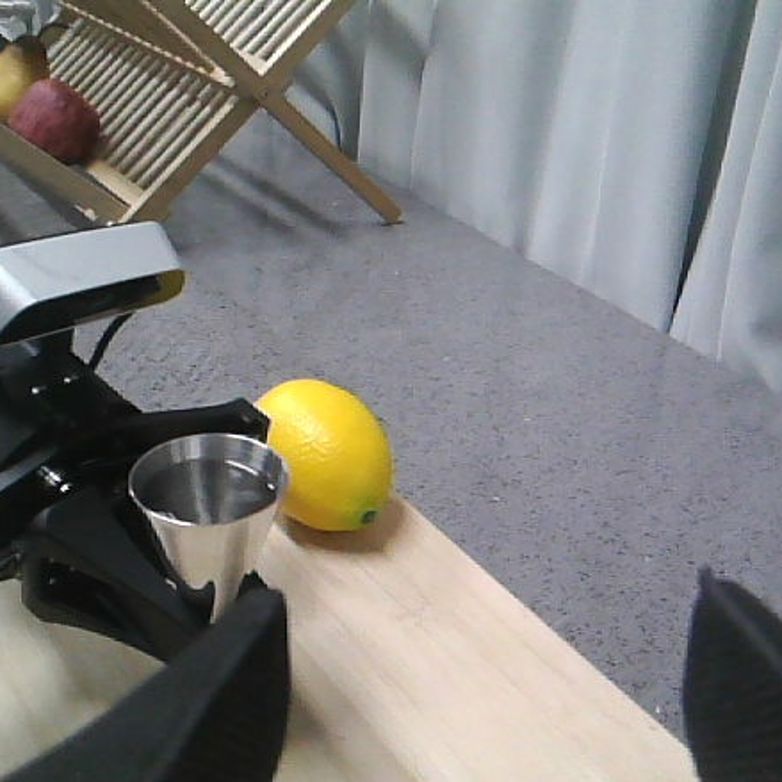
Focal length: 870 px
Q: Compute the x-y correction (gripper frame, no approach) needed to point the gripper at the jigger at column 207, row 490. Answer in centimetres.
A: Left: 9.4 cm and down: 5.4 cm.
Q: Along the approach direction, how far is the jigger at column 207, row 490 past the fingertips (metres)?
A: 0.161 m.
